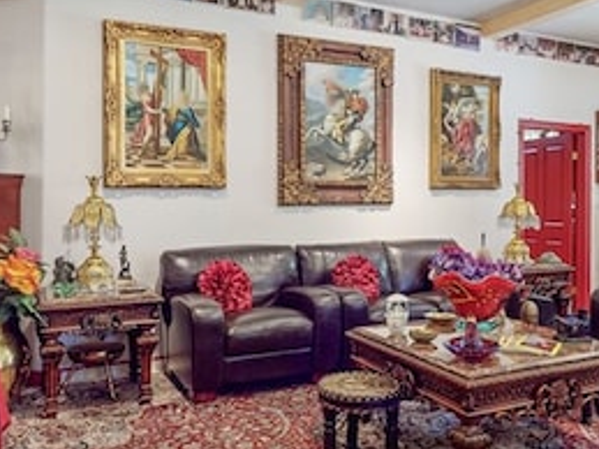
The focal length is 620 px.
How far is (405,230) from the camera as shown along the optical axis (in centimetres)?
568

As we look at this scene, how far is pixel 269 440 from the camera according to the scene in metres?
3.14

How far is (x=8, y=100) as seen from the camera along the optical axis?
442 centimetres

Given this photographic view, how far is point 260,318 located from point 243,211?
1257 millimetres

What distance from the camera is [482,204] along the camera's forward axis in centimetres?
605

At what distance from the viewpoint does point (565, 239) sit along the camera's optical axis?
6.75 m

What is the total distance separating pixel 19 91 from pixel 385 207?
9.97ft

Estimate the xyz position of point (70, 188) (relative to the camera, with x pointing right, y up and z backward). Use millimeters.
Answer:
(-1591, 251, -4428)

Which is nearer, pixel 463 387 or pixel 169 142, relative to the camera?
pixel 463 387

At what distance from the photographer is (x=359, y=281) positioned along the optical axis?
15.4 feet

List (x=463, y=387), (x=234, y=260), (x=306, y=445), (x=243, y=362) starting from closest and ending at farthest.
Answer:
(x=463, y=387) → (x=306, y=445) → (x=243, y=362) → (x=234, y=260)

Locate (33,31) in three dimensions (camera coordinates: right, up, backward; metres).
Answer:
(-1.80, 1.32, -4.33)

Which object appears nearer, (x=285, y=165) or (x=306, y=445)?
(x=306, y=445)

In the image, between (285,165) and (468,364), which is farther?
(285,165)

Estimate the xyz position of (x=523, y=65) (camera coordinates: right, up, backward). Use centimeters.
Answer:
(231, 162, -625)

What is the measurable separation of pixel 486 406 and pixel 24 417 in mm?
2618

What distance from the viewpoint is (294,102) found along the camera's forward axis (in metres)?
5.08

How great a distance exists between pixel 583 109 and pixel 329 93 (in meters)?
3.15

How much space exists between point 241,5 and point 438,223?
2631mm

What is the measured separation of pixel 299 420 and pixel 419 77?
3.49 m

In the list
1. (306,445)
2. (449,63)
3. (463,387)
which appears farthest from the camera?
(449,63)

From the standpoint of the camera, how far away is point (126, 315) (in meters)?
3.87

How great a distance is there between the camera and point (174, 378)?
4298 millimetres
